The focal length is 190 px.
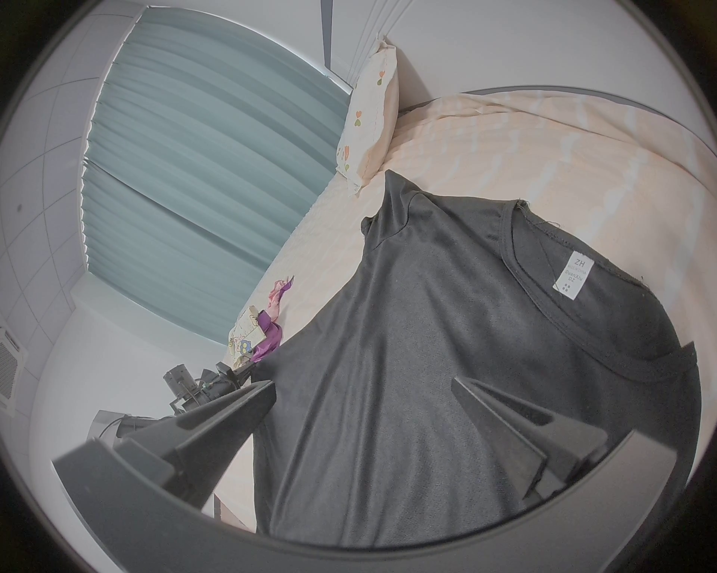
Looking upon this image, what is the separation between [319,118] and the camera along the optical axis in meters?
1.099

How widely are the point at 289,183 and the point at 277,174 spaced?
11.2 centimetres

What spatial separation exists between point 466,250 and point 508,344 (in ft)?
0.327

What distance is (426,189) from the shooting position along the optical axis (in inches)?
11.35

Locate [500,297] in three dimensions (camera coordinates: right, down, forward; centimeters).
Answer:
(11.3, 0.8, 13.1)

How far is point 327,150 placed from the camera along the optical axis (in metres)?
1.255

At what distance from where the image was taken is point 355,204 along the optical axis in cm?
49.5

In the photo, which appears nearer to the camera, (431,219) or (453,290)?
(453,290)

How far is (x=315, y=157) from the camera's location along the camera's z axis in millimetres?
1269

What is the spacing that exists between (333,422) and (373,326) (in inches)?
5.13

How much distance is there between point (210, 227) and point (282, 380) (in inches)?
68.25

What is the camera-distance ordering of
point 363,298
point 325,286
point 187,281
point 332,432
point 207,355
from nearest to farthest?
point 332,432 → point 363,298 → point 325,286 → point 187,281 → point 207,355

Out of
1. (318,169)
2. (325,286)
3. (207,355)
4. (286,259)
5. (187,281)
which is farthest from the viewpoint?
(207,355)

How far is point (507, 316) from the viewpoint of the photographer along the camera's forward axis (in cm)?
12.1

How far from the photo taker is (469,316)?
14.7cm

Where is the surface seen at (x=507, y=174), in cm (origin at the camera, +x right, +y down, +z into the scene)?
(17.8, -13.3, 17.3)

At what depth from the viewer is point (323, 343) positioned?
30.1 centimetres

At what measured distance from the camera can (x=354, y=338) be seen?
0.825 feet

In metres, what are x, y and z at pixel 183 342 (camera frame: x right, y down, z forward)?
(-2.381, 0.760, 2.027)

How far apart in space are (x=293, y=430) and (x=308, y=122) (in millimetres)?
1655

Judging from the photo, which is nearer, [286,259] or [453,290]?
[453,290]

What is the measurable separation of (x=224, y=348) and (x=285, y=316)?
268.4cm

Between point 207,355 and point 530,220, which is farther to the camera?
point 207,355
